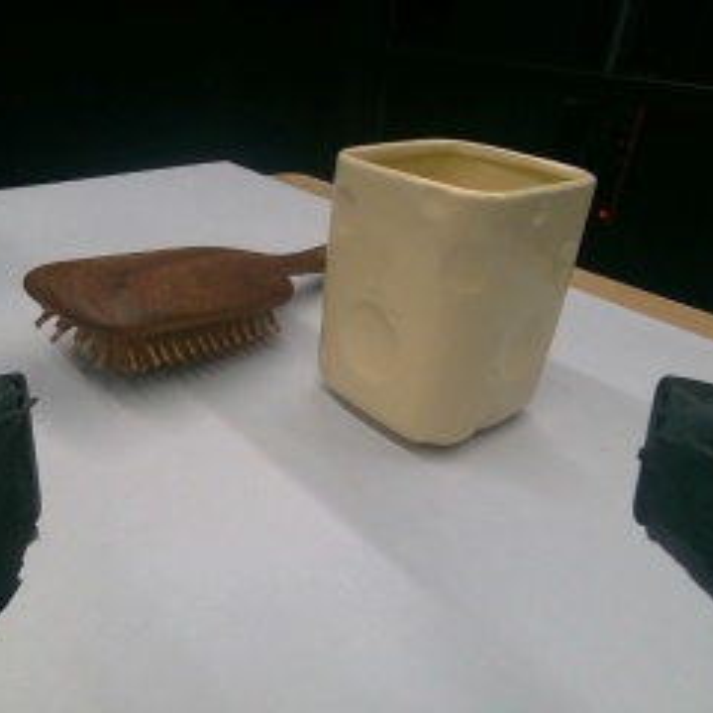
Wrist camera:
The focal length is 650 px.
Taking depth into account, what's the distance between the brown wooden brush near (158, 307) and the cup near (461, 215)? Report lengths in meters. 0.133 m.
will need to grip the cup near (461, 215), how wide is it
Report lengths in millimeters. 96 mm.
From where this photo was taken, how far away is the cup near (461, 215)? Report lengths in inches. 8.5 in.
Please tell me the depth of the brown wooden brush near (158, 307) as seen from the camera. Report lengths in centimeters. 28.0 cm.
